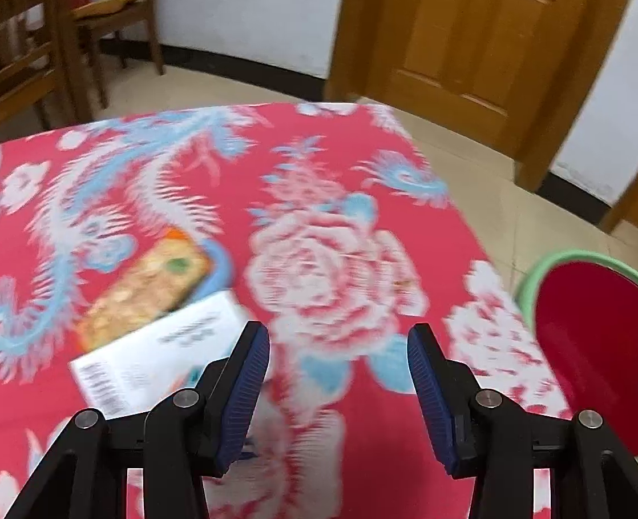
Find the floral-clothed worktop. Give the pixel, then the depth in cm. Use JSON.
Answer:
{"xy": [327, 260], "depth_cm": 23.7}

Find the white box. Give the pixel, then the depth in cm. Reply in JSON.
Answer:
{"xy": [161, 351], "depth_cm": 14.9}

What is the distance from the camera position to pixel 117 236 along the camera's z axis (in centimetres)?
22.7

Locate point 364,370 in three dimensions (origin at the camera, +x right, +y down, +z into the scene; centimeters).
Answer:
(2.5, 6.3, 19.1)

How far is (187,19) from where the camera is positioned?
53.47 inches

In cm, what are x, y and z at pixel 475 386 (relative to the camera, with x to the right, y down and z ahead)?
(4.1, 3.4, 8.3)

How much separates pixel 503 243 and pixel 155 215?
1.089 metres

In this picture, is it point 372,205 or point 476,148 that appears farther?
point 476,148

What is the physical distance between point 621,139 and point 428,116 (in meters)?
0.864

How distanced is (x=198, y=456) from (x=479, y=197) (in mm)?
1301

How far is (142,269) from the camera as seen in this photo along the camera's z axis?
18.9cm

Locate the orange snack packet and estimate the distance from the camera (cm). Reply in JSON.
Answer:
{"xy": [144, 286], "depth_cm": 18.3}

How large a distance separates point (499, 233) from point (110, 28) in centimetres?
177.6

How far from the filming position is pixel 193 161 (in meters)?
0.286

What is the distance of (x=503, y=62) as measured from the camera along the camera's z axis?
44.05 inches

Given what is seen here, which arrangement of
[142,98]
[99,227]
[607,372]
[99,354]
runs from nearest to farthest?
[99,354] < [99,227] < [607,372] < [142,98]

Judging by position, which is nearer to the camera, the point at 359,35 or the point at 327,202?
the point at 327,202

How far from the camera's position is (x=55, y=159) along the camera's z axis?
0.272m

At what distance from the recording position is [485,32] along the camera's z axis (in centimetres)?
106.7

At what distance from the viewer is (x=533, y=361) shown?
201 mm
